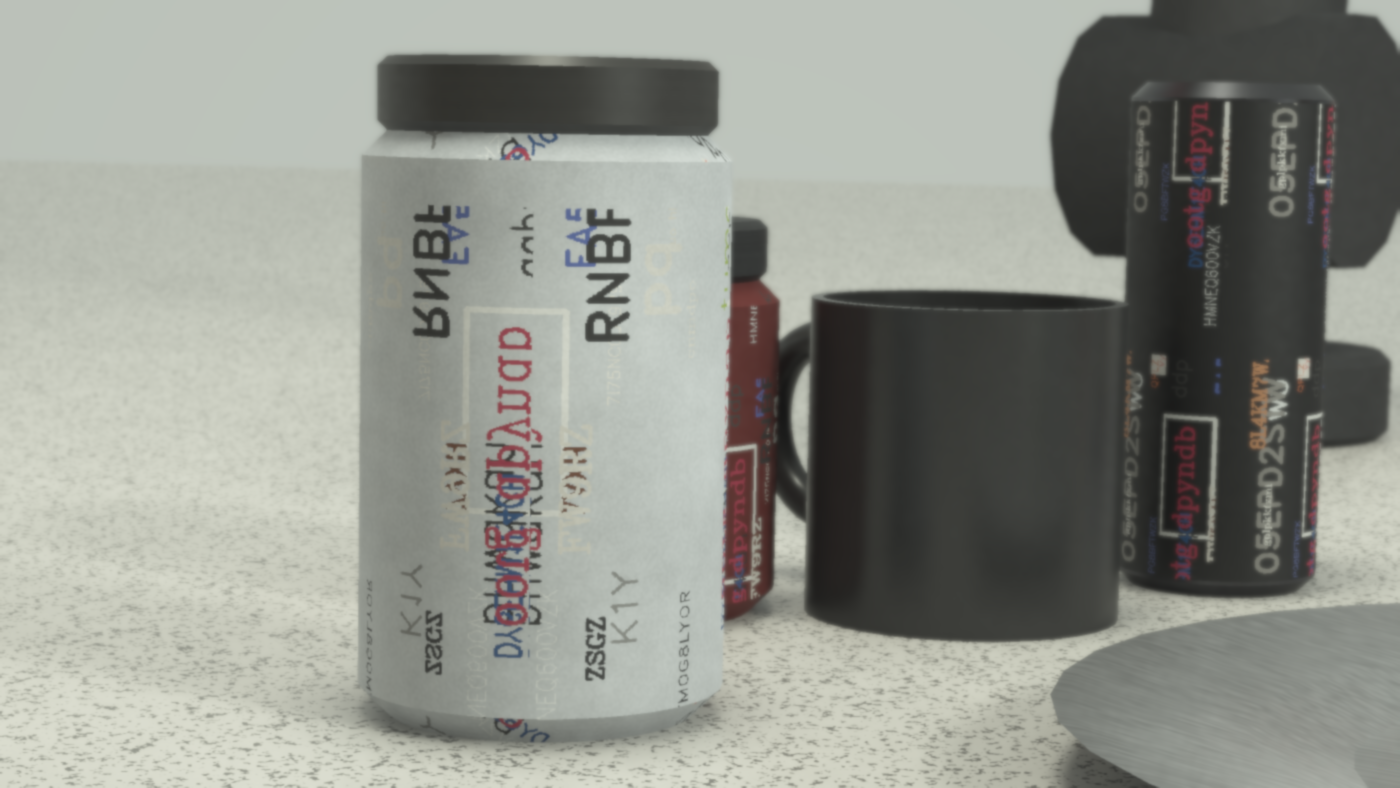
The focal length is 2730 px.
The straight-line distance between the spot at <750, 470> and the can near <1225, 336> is 0.134 m.
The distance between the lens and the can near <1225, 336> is 0.703 m.
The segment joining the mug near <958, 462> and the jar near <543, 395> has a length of 0.152 m.
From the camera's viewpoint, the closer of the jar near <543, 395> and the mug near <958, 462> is the jar.
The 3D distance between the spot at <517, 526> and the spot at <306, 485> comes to 0.381 m.
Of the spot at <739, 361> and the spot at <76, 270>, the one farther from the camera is the spot at <76, 270>.
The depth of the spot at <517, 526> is 0.525 m.
